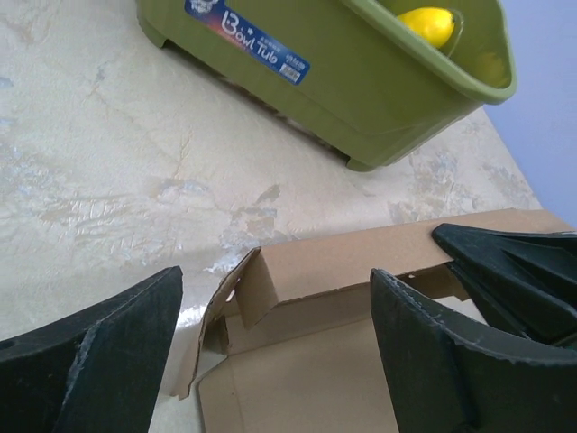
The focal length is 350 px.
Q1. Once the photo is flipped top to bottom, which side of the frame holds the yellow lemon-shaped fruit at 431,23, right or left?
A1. right

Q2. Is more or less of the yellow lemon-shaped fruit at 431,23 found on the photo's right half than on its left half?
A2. more

